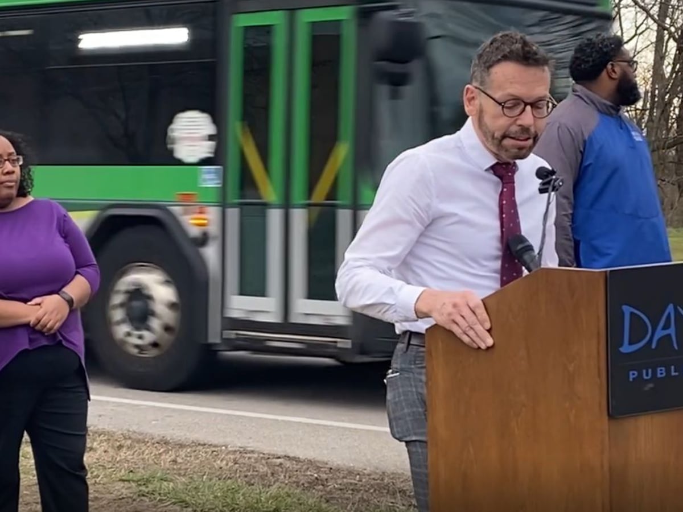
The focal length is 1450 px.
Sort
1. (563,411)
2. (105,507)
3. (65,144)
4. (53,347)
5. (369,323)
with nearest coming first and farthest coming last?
(563,411) → (53,347) → (105,507) → (369,323) → (65,144)

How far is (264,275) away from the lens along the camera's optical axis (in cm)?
934

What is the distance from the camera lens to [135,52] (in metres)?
9.96

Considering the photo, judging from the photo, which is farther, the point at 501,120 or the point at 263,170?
the point at 263,170

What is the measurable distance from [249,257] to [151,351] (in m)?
1.02

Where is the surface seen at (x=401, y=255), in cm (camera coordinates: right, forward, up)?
(15, 354, 0)

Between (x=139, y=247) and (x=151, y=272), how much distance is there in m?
0.21

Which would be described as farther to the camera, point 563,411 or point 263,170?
point 263,170

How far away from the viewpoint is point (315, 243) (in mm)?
9084

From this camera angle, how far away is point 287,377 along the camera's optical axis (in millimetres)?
10675

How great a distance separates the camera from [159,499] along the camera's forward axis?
6.12m

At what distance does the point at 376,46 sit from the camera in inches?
340

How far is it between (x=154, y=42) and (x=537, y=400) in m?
7.15

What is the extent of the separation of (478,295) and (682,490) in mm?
687

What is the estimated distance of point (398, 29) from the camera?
27.9ft

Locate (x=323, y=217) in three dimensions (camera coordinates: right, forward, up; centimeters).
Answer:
(-11, 904, 24)

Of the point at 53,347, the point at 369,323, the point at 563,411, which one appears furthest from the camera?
the point at 369,323

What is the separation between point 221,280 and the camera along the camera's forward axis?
950cm

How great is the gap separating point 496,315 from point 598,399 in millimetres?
306

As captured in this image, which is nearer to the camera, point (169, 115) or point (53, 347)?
point (53, 347)

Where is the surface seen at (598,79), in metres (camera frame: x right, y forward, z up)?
(1.06, 5.98, 0.73)

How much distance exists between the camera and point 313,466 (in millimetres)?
6903

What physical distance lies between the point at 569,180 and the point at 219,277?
418cm
